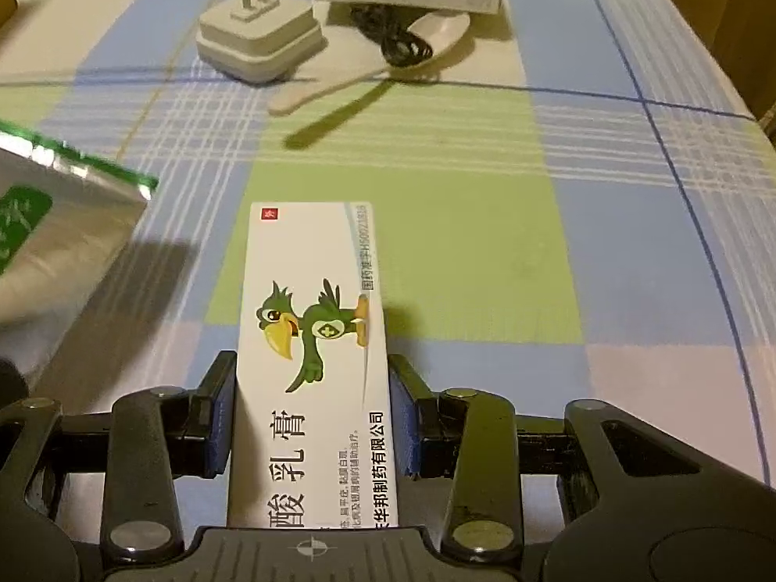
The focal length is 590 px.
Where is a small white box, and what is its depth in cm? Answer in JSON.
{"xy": [314, 450], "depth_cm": 11.8}
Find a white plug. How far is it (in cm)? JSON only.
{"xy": [258, 33], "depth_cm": 32.3}
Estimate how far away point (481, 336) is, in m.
0.213
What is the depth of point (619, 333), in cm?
20.7
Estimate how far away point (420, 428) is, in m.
0.098
